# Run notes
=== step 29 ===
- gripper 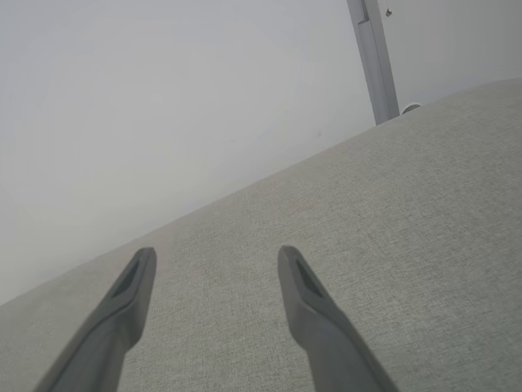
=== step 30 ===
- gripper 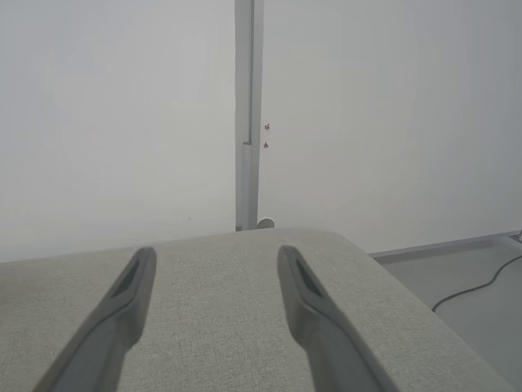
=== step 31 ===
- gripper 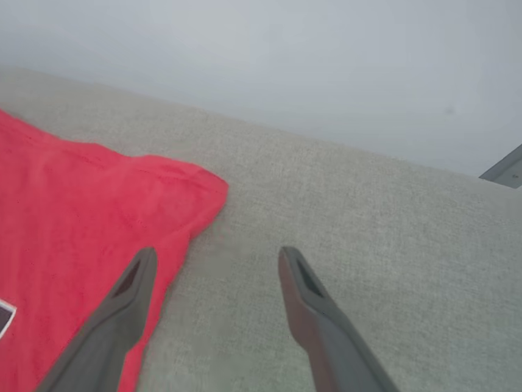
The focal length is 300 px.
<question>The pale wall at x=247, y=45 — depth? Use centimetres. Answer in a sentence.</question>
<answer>The distance from the camera to the pale wall at x=247, y=45 is 36.7 cm.</answer>
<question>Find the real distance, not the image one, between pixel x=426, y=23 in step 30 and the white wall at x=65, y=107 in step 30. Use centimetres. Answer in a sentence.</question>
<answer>Pixel x=426, y=23 in step 30 and the white wall at x=65, y=107 in step 30 sit about 76.3 cm from each other.</answer>
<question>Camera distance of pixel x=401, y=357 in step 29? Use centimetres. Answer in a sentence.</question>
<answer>The depth of pixel x=401, y=357 in step 29 is 19.1 cm.</answer>
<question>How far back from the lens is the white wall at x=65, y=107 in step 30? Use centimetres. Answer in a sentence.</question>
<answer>The white wall at x=65, y=107 in step 30 appears at a camera distance of 45.4 cm.</answer>
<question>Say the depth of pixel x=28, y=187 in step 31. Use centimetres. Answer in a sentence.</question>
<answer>The distance between the camera and pixel x=28, y=187 in step 31 comes out to 22.8 cm.</answer>
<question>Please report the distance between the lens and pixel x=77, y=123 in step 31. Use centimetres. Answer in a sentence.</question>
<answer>Pixel x=77, y=123 in step 31 appears at a camera distance of 27.6 cm.</answer>
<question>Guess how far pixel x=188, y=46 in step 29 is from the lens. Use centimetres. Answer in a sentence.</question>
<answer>Pixel x=188, y=46 in step 29 is at a depth of 48.8 cm.</answer>
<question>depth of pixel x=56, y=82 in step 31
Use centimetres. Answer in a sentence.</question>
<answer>The distance between the lens and pixel x=56, y=82 in step 31 is 31.1 cm.</answer>
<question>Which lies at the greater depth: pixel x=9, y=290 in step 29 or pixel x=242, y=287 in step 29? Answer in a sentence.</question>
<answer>Of pixel x=9, y=290 in step 29 and pixel x=242, y=287 in step 29, the one sitting further away is pixel x=9, y=290 in step 29.</answer>
